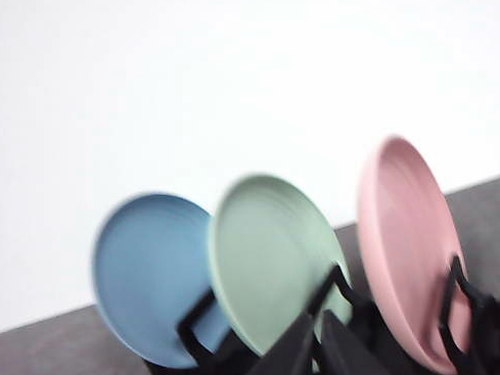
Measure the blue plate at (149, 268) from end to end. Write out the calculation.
Actual size ~ 18.3 cm
Edge pixels: (137, 353), (165, 195)
Size in pixels = sqrt((165 - 137)**2 + (353 - 195)**2) = 160 px
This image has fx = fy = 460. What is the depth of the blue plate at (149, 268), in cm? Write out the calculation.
Depth = focal length * actual size / size in pixels = 460 * 18.3 / 160 = 52.6 cm
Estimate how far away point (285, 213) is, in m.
0.511
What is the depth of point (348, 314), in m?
0.511
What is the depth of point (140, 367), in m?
0.584
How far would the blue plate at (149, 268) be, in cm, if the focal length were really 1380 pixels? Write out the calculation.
Depth = focal length * actual size / size in pixels = 1380 * 18.3 / 160 = 157.8 cm
